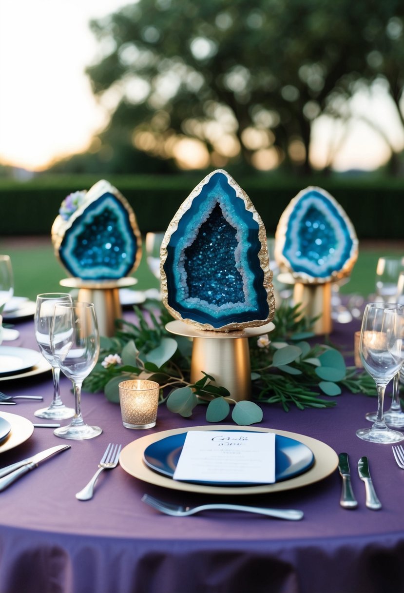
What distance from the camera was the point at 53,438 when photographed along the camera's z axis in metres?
1.38

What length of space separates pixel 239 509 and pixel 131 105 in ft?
68.8

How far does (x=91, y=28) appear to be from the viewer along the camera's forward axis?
1875cm

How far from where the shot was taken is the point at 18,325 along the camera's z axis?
8.61 ft

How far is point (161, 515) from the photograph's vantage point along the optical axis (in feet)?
3.37

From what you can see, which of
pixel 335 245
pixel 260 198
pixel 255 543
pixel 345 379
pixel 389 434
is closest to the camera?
pixel 255 543

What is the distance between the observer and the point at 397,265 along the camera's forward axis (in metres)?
2.62

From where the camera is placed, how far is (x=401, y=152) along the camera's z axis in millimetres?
22406

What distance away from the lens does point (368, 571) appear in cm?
96

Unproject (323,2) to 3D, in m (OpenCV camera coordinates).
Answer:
(2.60, -6.30, 13.68)

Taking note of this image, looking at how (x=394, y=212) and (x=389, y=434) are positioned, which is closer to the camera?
(x=389, y=434)

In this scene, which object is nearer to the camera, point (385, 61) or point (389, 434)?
point (389, 434)

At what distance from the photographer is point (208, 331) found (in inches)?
65.2

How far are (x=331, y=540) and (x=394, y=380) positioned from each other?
28.2 inches

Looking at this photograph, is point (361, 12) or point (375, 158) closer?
point (361, 12)

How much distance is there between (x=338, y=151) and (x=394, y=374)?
21695mm

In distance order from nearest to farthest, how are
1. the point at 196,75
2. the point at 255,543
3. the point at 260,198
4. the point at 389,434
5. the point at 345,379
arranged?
the point at 255,543
the point at 389,434
the point at 345,379
the point at 260,198
the point at 196,75

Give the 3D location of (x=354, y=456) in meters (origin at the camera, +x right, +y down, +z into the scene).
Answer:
(0.31, 0.32, 1.29)

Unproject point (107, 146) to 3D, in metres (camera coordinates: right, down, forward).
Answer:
(-3.50, -5.54, 23.64)

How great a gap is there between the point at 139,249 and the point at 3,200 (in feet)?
41.6

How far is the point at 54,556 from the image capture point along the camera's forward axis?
97 cm

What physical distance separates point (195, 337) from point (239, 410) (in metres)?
0.23

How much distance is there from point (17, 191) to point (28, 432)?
13787mm
